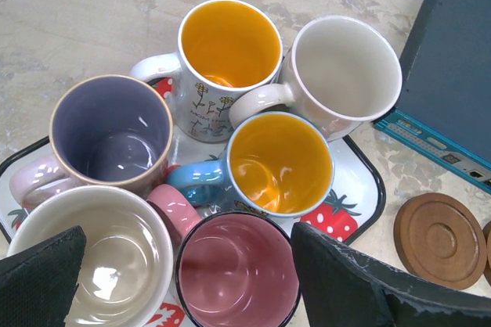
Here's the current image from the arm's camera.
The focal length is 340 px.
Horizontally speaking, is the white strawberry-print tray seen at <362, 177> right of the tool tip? Yes
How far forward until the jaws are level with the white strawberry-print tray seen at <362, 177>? 17.3 cm
